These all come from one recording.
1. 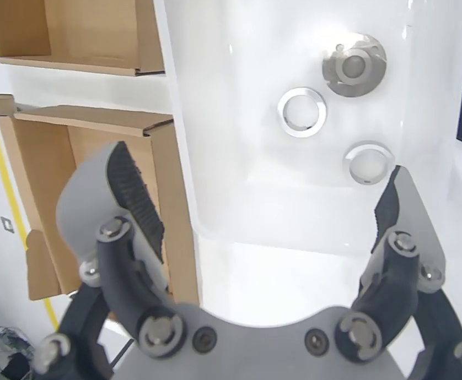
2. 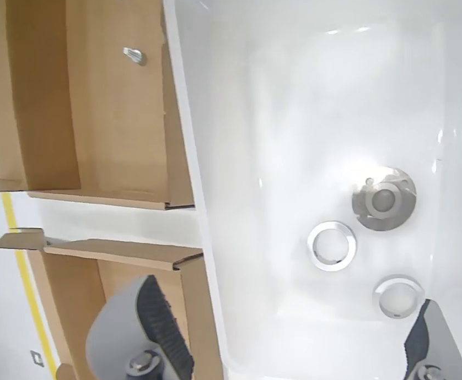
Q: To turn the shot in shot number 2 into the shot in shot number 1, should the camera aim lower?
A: Yes
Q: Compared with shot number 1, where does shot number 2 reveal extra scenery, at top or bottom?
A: Top
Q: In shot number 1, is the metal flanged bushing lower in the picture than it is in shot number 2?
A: No
